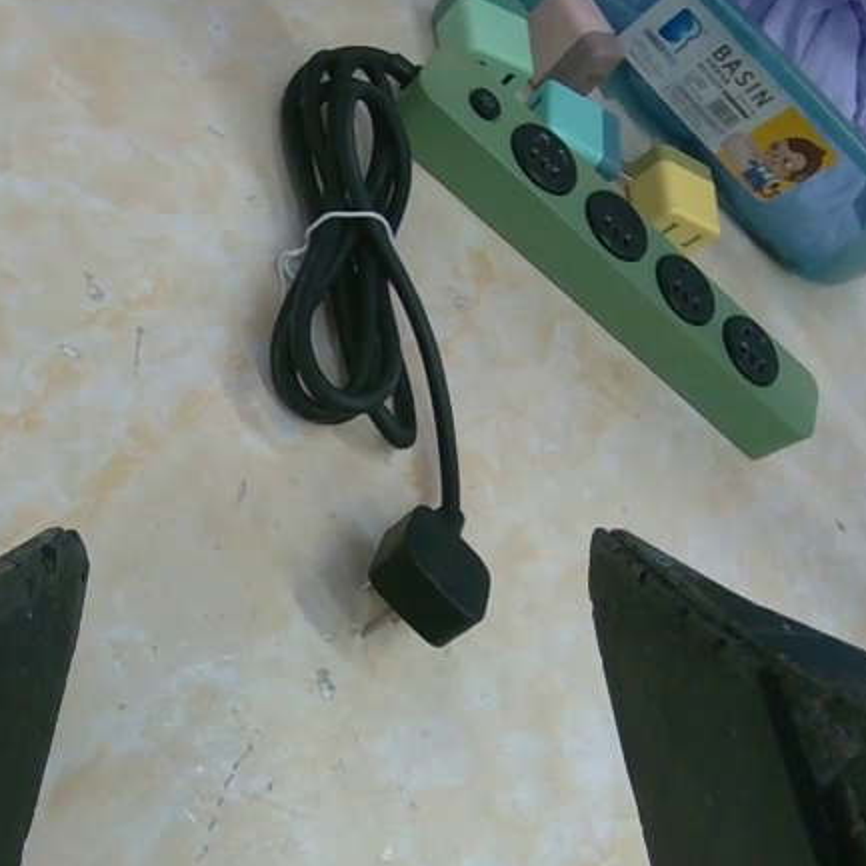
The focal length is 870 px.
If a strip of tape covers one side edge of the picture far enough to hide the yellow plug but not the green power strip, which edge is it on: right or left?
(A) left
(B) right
(B)
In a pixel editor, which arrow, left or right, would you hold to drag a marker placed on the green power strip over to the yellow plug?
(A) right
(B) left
(A)
